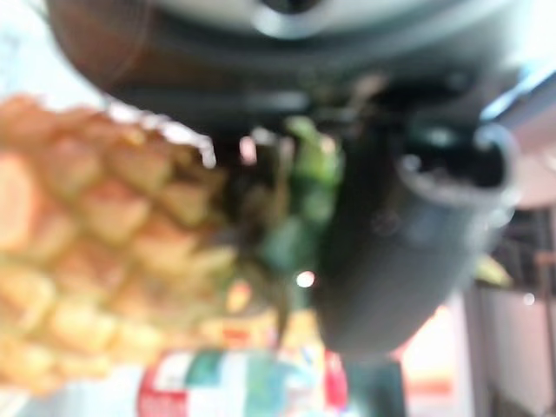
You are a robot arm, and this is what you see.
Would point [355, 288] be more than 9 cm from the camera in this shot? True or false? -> false
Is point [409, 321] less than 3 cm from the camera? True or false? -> false
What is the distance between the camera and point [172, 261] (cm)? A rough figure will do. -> Its depth is about 7 cm.
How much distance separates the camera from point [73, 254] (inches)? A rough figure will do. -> I'd say 3 in.
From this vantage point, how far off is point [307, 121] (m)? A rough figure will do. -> 0.06 m from the camera.
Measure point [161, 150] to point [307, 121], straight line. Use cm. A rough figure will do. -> approx 4 cm
